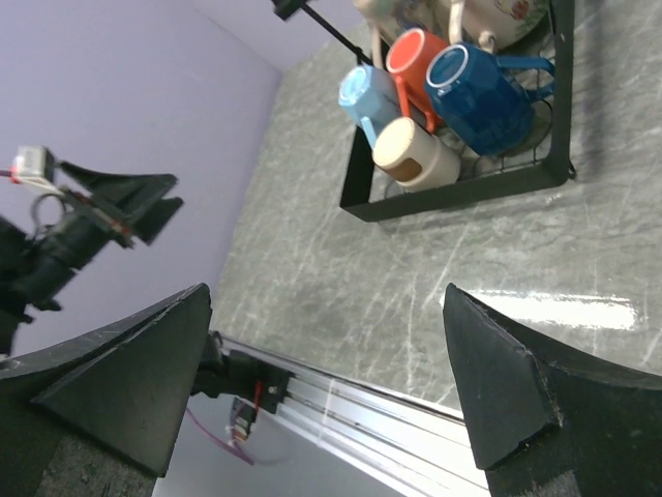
What's the depth to the point at x=433, y=417? Roughly is fine. Roughly 0.44 m.
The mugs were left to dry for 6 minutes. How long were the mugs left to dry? 6 minutes
depth from camera for the point at x=530, y=22
Roughly is fine. I'd say 0.47 m.
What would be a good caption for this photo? A robot gripper reaches over a counter where colourful mugs sit in a black rack.
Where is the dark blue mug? The dark blue mug is in the black rack, next to the orange-red mug.
What's the distance to the point at x=267, y=18 from the camera position? Roughly is fine. Roughly 0.93 m.
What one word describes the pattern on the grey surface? Marbled
what depth is the rack located at x=455, y=192 at
Roughly is fine. I'd say 0.45 m.
